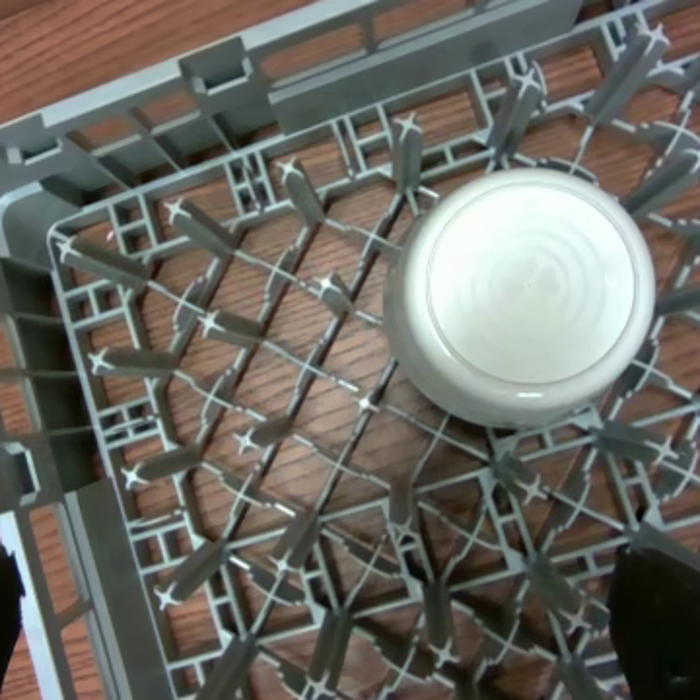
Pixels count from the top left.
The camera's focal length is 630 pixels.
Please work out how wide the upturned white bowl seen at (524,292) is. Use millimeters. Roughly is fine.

113

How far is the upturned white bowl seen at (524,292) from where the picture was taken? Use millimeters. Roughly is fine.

252

